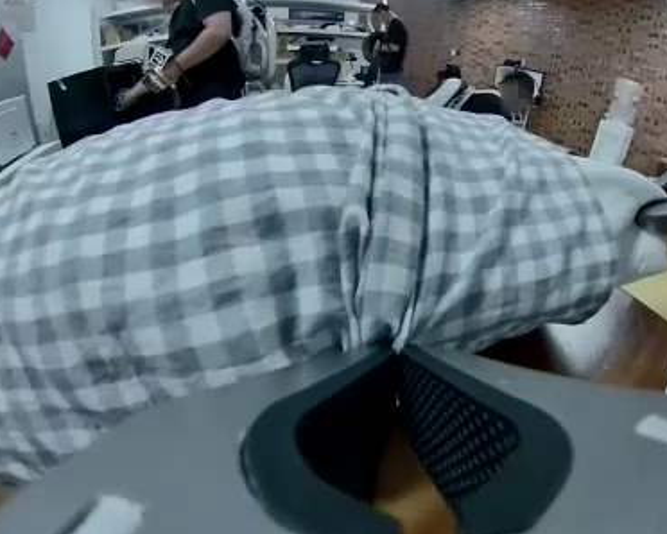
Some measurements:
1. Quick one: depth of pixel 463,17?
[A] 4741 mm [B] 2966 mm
B
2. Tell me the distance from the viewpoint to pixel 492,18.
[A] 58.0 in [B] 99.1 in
B
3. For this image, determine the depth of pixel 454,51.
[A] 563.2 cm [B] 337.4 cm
B
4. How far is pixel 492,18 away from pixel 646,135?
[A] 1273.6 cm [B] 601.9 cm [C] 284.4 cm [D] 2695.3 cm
C
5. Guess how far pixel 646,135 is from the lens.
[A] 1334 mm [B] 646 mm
A
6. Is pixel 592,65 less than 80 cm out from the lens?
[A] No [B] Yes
A
